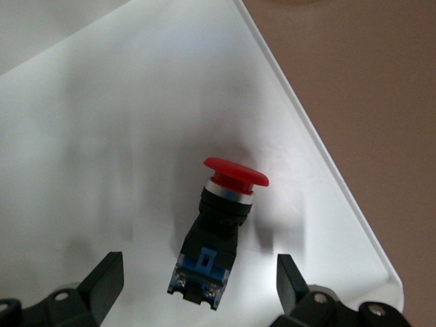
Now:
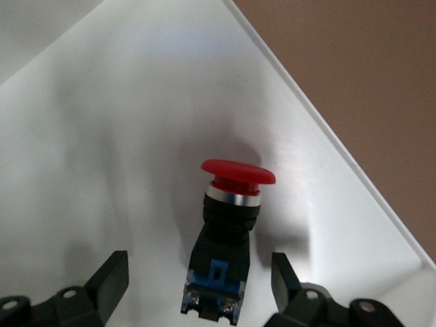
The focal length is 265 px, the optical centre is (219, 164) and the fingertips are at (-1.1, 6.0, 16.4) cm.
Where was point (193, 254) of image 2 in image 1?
[186, 240]
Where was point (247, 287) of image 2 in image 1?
[231, 276]
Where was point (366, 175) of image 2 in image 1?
[350, 190]
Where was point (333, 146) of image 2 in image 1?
[324, 161]
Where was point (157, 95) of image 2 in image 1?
[167, 93]
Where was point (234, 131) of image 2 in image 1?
[235, 135]
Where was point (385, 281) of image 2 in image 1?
[355, 288]
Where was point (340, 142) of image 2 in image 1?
[331, 158]
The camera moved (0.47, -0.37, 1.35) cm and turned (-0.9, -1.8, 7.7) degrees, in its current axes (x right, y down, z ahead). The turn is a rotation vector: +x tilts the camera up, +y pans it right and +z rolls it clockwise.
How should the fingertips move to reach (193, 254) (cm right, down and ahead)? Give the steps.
Same point in image 1: (186, 240)
Lens distortion: small
Corrected for the turn = (186, 240) rotated by (0.9, 1.8, -7.7) degrees = (205, 238)
Parallax in y = 238 - 254 = -16 px
Pixels from centre = 238 - 164 = 74 px
Depth = (focal length * move down - pixels from centre * move ahead) / parallax = (265 * (-0.37) - 74 * 1.35) / (-16) = (-98.05 - 99.9) / (-16) = -197.95 / (-16) = 12.4 cm
Right of the camera = (x - centre x) * depth / focal length = (193 - 219) * 12.4 / 265 = -1.2 cm
Down from the camera = (y - centre y) * depth / focal length = (254 - 164) * 12.4 / 265 = 4.2 cm
From the fingertips = (right, down, depth) - fingertips = (-1.2, 4.2, 12.4) - (-1.1, 6.0, 16.4) = (-0.1, -1.8, -4.0) cm
Between the fingers? no
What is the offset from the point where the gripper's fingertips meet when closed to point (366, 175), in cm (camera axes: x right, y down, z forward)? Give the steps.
Same point in image 1: (350, 190)
Lens distortion: small
Corrected for the turn = (350, 190) rotated by (0.9, 1.8, -7.7) degrees = (362, 168)
Parallax in y = 168 - 175 = -7 px, too small to triangulate
Estimated depth ≈ 16.3 cm
Right of the camera ≈ 9.2 cm
Down from the camera ≈ 0.7 cm
From the fingertips = (right, down, depth) - fingertips = (9.2, 0.7, 16.3) - (-1.1, 6.0, 16.4) = (10.3, -5.3, -0.1) cm
Between the fingers? no
